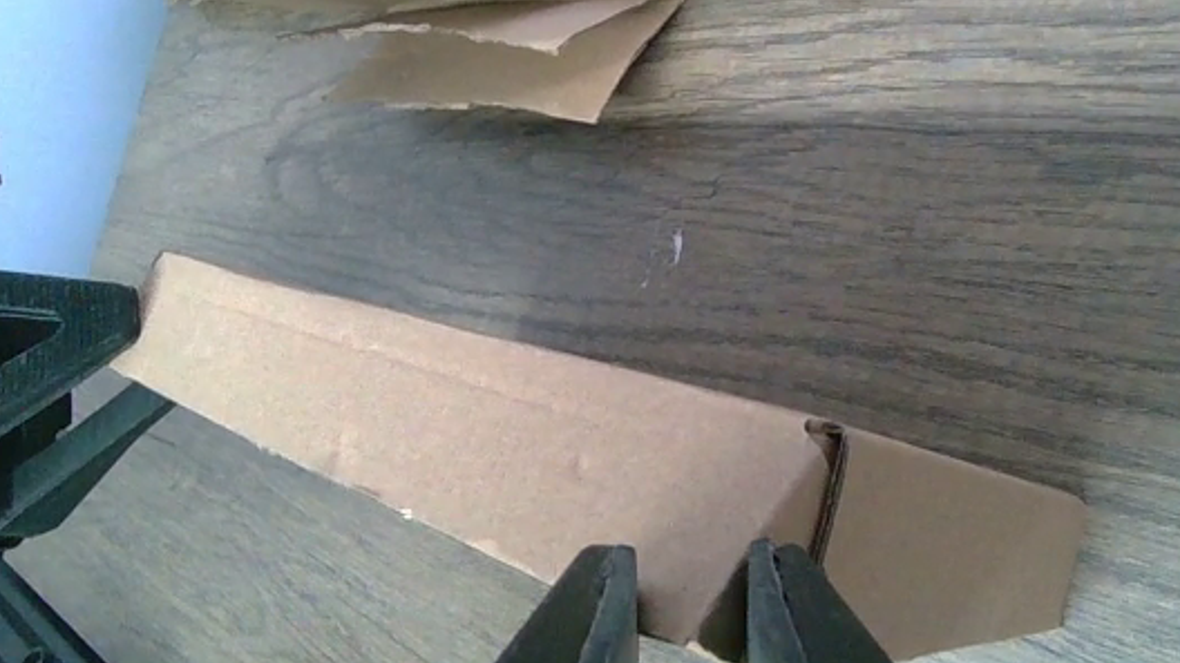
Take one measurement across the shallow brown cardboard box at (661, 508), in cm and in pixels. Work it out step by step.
True size ≈ 22.1 cm
Edge pixels: (121, 371), (1062, 610)
Apparent size = √((1062 − 121)² + (610 − 371)²) = 971 px
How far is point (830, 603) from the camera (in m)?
0.08
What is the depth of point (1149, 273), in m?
0.20
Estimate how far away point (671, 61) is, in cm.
31.2
